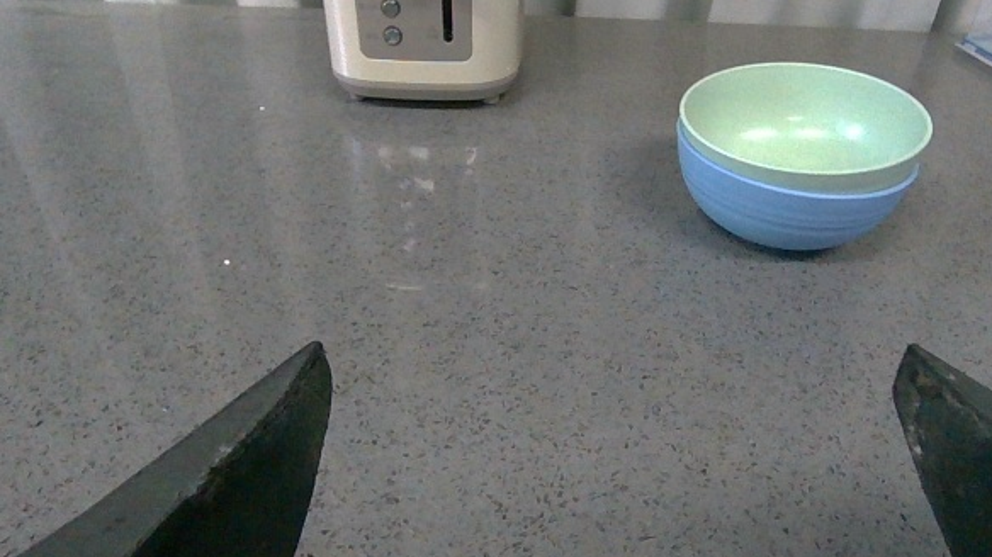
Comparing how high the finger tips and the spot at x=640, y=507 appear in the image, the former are higher.
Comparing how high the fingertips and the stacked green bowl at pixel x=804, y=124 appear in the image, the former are lower.
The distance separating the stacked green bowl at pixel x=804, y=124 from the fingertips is 15.3 in.
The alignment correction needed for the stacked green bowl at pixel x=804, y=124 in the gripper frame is 6.4 in to the right and 3.7 in down.
